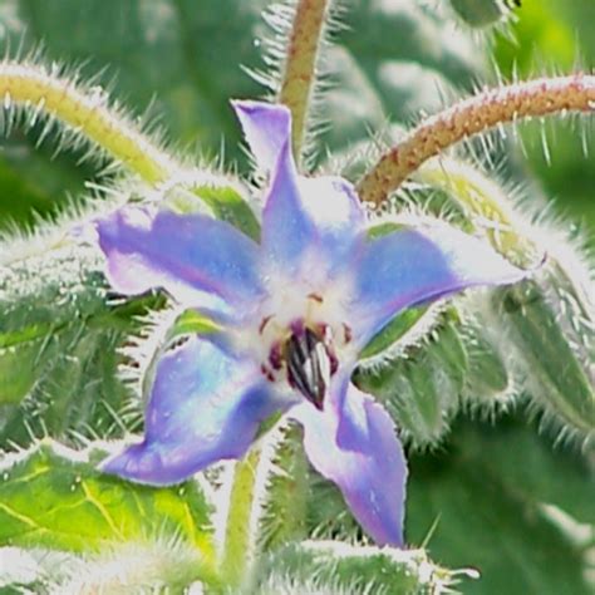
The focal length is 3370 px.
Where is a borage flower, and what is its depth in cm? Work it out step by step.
Pixel: (285, 324)
Opposite edges: (240, 456), (289, 113)
Size in the image = sqrt((289 - 240)**2 + (456 - 113)**2) = 346 px
Actual size ~ 2.0 cm
Distance from the camera = focal length * actual size / size in the image = 3370 * 2.0 / 346 = 19.5 cm
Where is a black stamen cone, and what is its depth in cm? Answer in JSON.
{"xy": [308, 365], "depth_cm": 19.7}
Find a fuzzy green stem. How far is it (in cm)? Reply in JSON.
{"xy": [240, 521], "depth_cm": 20.7}
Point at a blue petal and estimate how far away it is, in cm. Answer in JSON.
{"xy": [196, 414], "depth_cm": 19.5}
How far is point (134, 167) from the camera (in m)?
0.236
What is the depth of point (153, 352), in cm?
19.9
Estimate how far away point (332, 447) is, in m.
0.198
